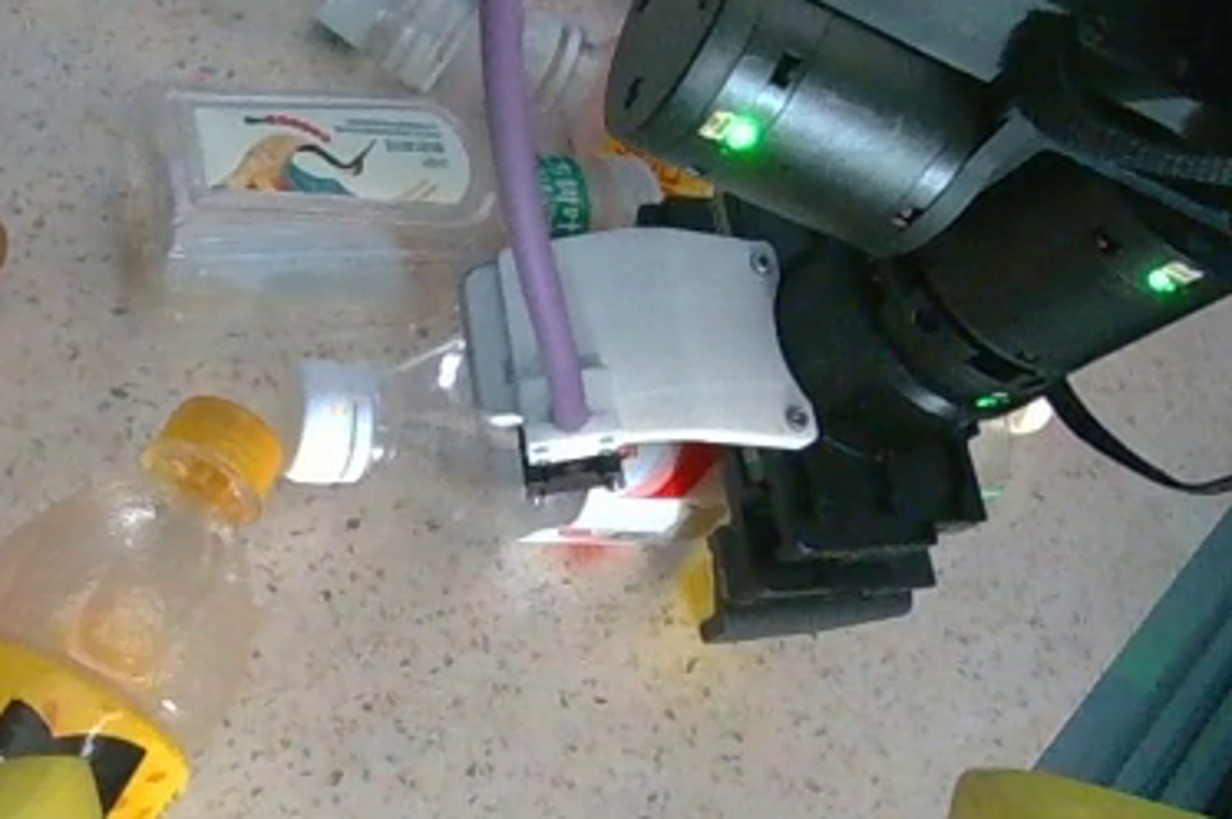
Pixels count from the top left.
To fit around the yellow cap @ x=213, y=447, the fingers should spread 3 centimeters.
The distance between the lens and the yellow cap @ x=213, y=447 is 31 centimeters.
